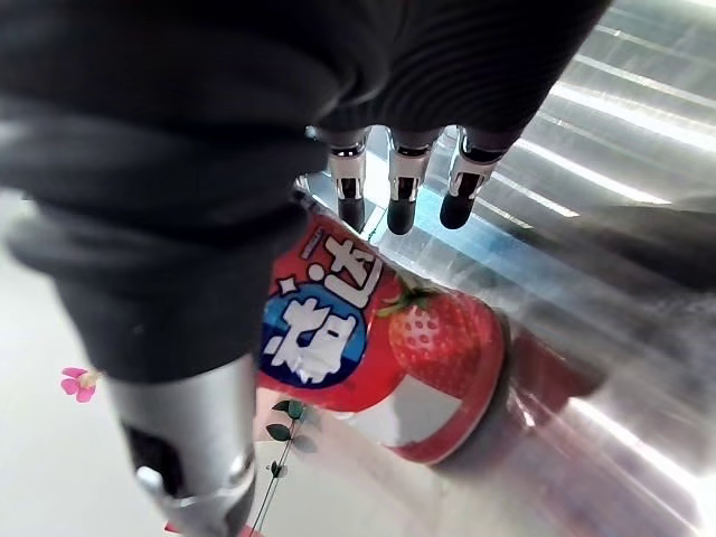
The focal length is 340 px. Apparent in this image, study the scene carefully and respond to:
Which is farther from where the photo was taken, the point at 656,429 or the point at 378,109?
the point at 656,429

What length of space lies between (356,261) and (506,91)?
59 millimetres

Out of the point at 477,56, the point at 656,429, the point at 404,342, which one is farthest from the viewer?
the point at 656,429

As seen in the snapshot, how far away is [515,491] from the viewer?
0.186 meters

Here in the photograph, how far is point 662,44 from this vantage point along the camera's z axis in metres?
0.166

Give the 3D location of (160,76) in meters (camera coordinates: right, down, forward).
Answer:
(-0.022, -0.024, 0.040)

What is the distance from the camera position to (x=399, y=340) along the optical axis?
0.346 ft

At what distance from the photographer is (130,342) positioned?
5.6 cm

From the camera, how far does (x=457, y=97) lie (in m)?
0.084

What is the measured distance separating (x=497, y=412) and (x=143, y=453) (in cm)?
18.6

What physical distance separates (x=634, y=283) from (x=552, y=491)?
11.7 centimetres

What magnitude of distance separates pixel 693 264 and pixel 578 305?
0.052 m

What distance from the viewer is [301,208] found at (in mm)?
64

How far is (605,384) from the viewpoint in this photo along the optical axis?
170 mm

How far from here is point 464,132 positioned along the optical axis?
120mm

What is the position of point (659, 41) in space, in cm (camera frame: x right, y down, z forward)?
(15.9, -12.3, 16.7)

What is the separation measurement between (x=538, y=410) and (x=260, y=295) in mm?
182

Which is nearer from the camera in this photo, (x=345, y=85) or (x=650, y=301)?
(x=345, y=85)

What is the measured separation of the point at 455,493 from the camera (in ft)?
0.684

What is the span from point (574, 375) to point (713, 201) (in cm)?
10.5

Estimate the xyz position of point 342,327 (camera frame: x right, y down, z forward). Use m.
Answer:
(-0.002, 0.014, 0.101)

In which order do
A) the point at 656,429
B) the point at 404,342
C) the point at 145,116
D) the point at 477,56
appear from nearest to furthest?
1. the point at 145,116
2. the point at 477,56
3. the point at 404,342
4. the point at 656,429

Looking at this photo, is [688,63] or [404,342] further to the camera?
[688,63]
